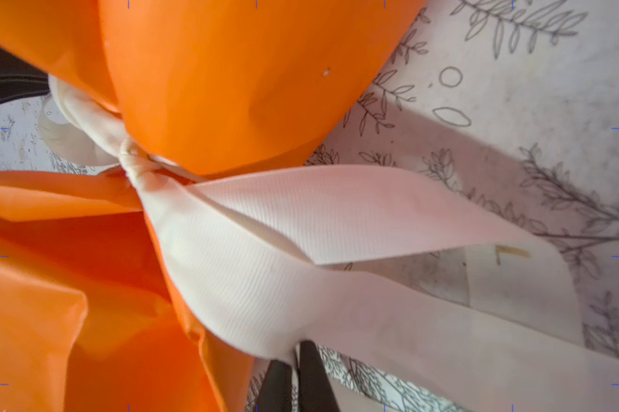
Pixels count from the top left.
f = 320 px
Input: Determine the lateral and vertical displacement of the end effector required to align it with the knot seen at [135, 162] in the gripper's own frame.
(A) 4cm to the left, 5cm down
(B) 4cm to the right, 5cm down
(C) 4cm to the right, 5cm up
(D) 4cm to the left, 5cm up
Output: D
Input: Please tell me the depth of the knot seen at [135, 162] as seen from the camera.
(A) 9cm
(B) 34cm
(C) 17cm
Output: A
